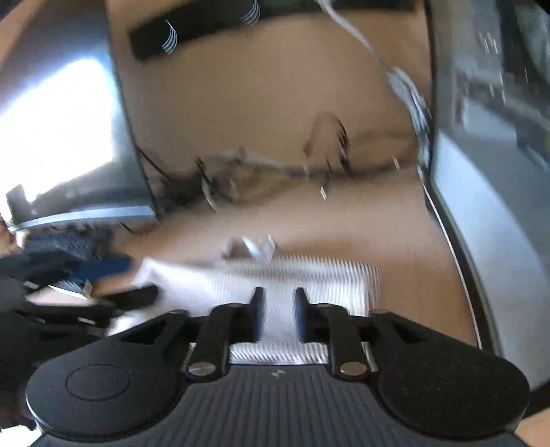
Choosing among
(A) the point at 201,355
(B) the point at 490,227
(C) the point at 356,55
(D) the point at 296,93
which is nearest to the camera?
(A) the point at 201,355

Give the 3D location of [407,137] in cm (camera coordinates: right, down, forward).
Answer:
(21.1, -15.6, 37.0)

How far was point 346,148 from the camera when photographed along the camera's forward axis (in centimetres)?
39.6

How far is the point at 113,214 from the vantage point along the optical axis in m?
0.313

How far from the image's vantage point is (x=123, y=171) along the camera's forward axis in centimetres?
26.6

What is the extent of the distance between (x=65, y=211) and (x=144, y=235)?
0.543ft

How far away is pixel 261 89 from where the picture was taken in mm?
371

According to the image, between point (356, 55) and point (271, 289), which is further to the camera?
point (356, 55)

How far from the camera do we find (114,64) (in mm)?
190

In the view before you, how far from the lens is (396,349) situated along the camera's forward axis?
2.37 inches

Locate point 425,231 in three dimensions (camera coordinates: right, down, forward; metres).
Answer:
(0.204, 0.001, 0.321)

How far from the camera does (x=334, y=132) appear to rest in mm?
391

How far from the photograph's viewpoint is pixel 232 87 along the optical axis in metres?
0.375

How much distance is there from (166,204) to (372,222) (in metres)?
0.379

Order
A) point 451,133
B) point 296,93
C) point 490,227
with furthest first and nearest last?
point 296,93, point 451,133, point 490,227

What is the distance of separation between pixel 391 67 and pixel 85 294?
599mm

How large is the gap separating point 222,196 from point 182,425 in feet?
1.407

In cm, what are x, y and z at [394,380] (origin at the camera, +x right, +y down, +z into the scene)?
(2.7, 3.5, 4.9)

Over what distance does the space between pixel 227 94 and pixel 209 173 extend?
0.139 meters

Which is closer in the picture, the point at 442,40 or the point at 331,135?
the point at 442,40

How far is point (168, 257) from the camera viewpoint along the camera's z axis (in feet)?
1.243

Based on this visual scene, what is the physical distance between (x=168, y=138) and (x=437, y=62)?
0.477 meters

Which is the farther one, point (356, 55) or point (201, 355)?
point (356, 55)
